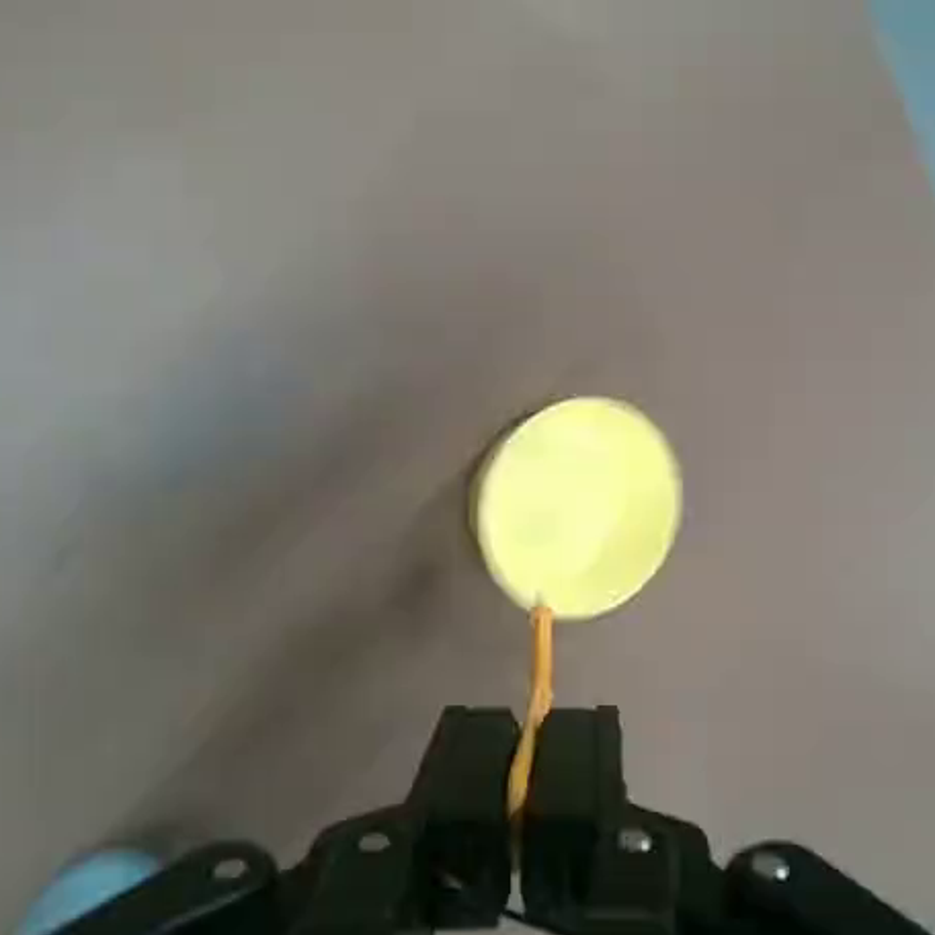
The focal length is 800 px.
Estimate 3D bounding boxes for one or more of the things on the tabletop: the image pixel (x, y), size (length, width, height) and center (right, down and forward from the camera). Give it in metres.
1. yellow round lid: [579, 505]; [0.117, 0.108, 0.044]; [0.059, 0.025, 0.441] m

